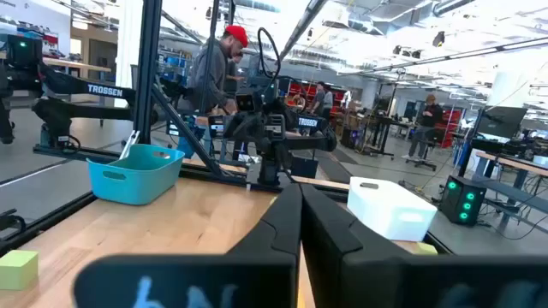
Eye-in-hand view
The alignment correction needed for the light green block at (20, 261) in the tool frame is 0.30 m to the left and 0.17 m down.
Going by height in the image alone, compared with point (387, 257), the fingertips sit higher.
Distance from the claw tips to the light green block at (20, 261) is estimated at 0.38 m.
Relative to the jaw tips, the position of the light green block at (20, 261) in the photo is lower.
